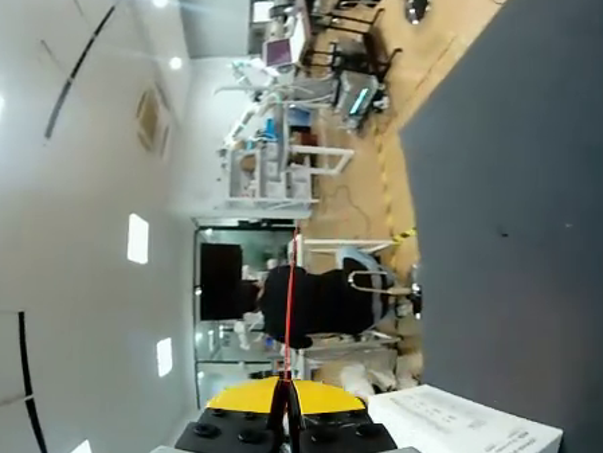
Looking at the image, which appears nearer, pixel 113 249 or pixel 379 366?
pixel 379 366

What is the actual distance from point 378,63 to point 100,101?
2583 millimetres

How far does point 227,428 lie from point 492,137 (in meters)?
0.384

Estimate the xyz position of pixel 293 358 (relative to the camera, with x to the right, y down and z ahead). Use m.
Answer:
(-0.048, 0.889, 1.776)

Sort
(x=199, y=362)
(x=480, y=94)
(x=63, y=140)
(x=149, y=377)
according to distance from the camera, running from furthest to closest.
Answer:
1. (x=199, y=362)
2. (x=149, y=377)
3. (x=63, y=140)
4. (x=480, y=94)

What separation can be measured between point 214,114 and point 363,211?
3622 millimetres

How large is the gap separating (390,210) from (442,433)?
203.8 centimetres

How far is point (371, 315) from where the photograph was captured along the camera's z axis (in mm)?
1423

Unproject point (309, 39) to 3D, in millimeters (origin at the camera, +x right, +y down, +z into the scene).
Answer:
(73, -1301, 1658)

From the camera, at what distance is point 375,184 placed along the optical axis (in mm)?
2423

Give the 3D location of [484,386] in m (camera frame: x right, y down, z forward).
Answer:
(0.239, 0.194, 0.263)

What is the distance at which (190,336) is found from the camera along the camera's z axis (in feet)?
17.003

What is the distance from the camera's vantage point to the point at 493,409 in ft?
0.755

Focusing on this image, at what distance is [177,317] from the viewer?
4.731 m

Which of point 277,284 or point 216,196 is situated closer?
point 277,284

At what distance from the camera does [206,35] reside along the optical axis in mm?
4372

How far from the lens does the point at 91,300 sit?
209.4 centimetres

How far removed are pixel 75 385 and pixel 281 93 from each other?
324.7 centimetres

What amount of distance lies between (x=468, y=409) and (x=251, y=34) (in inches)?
238.50

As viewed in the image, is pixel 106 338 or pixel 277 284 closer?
pixel 277 284

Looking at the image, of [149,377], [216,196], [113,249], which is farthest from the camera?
[216,196]

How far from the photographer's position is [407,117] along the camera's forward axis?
183.8 cm

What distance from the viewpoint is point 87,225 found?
209.8 centimetres
